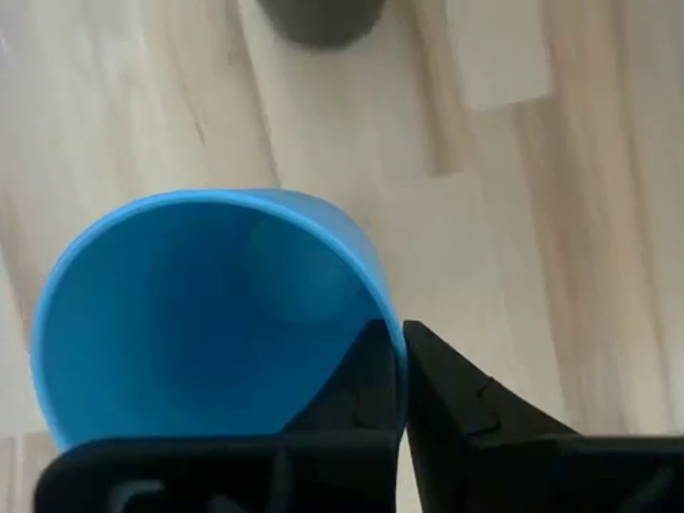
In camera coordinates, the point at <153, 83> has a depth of 22.2 cm.
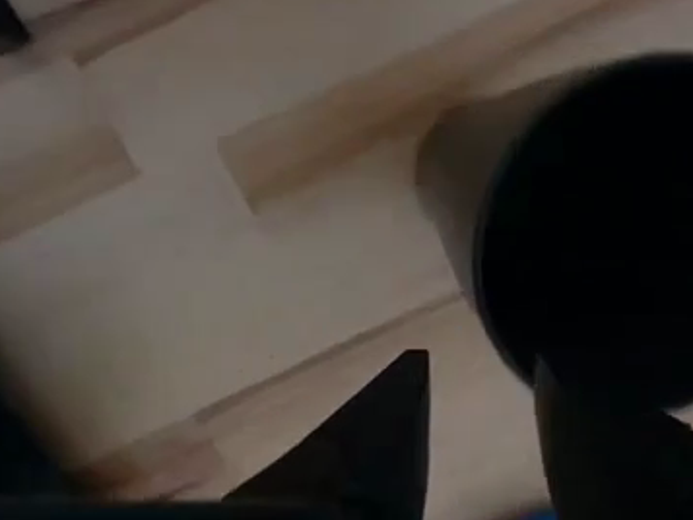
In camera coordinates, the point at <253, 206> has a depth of 25.1 cm.
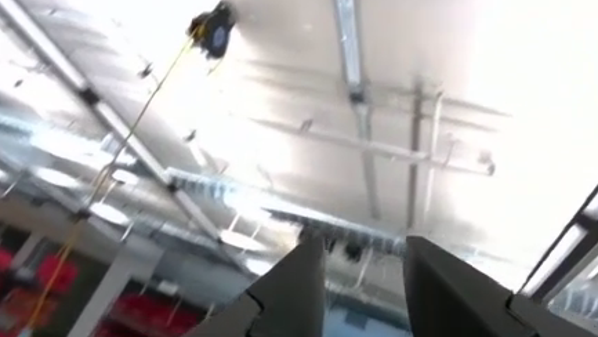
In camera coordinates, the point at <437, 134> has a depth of 275.4 cm.
